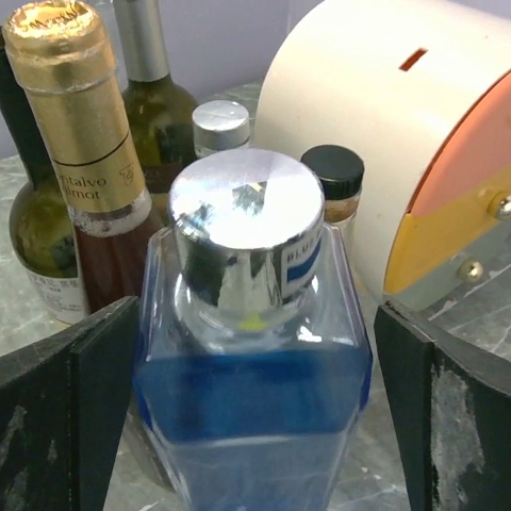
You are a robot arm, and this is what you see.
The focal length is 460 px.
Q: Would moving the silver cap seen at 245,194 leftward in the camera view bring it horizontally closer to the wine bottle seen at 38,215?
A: yes
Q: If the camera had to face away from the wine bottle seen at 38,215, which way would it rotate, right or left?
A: right
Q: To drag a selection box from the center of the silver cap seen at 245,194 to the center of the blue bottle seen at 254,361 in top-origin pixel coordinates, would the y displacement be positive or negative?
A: positive
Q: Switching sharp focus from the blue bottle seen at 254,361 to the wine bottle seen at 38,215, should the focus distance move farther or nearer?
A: farther
